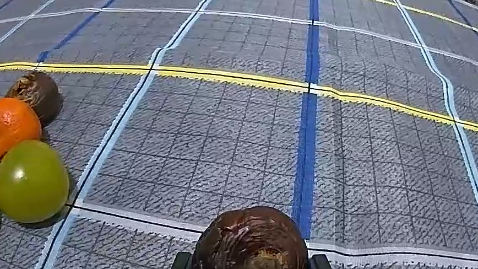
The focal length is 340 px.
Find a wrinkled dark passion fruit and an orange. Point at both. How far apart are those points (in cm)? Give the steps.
Wrinkled dark passion fruit: pixel (251, 256), depth ≈ 10.2 cm
Orange: pixel (9, 122), depth ≈ 13.6 cm
Difference across the image ≈ 13.1 cm
Depth difference = 13.6 - 10.2 = 3.4 cm
Total distance = √(difference across the image² + depth difference²) = √(13.1² + 3.4²) = 13.5 cm
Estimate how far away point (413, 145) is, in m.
0.18
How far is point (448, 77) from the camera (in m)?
0.23
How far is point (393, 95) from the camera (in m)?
0.21
